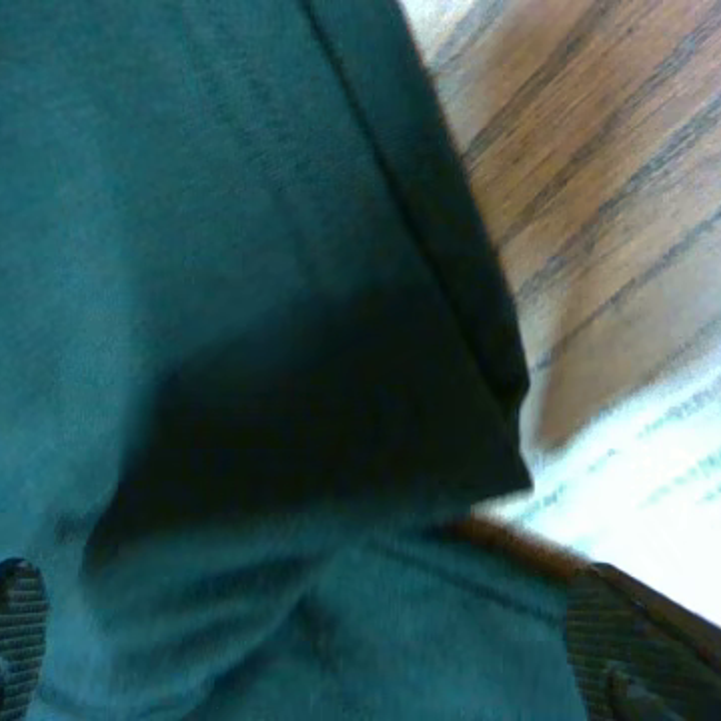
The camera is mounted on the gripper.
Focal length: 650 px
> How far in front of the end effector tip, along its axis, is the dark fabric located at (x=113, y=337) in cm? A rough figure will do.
4
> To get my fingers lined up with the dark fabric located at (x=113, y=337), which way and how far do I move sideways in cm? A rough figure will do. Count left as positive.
+3
